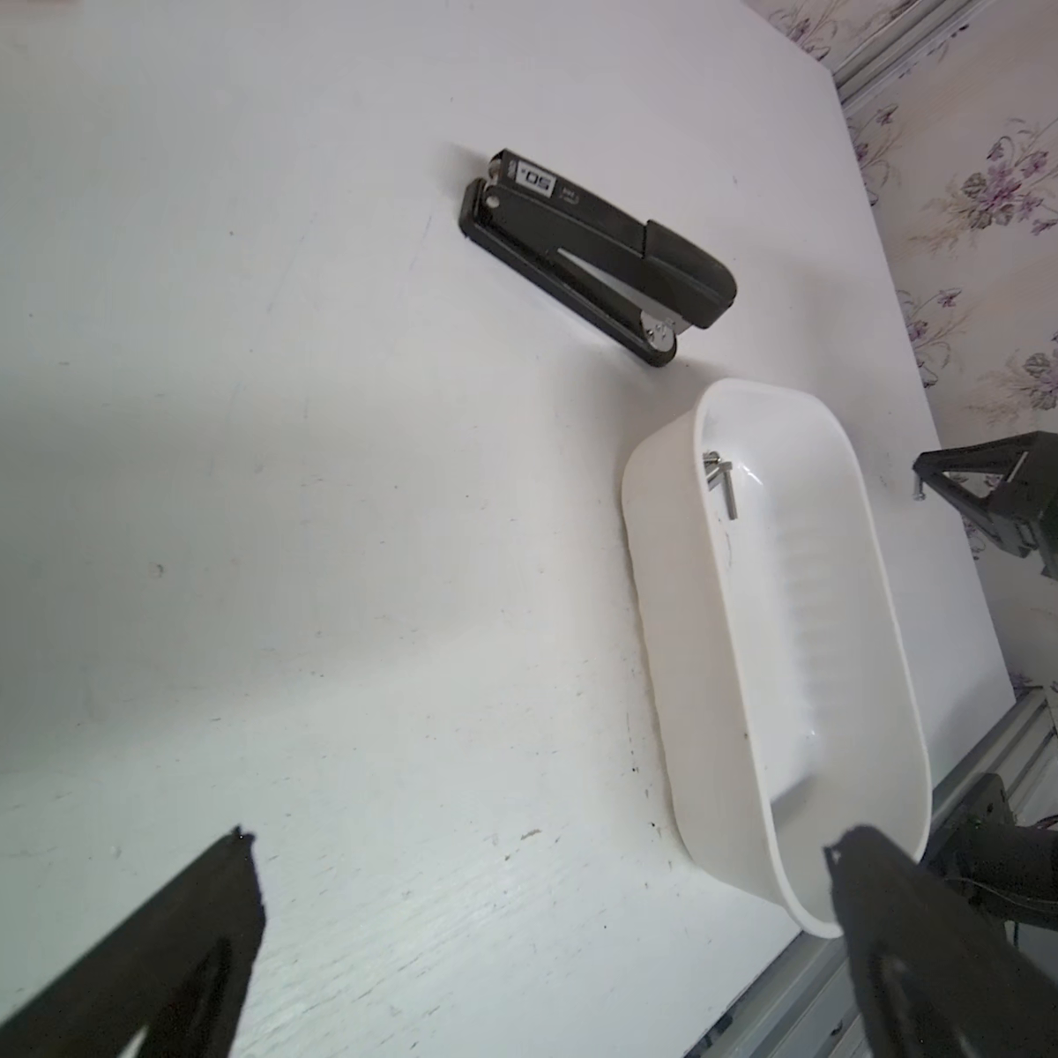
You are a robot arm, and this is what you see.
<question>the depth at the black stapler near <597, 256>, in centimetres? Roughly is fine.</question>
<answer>Close to 31 centimetres.</answer>
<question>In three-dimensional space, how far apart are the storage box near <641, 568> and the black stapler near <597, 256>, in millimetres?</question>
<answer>I'd say 156 millimetres.</answer>
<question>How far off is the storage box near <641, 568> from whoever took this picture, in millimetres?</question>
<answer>309 millimetres from the camera.</answer>
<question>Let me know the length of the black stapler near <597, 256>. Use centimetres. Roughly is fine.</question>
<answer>I'd guess 14 centimetres.</answer>
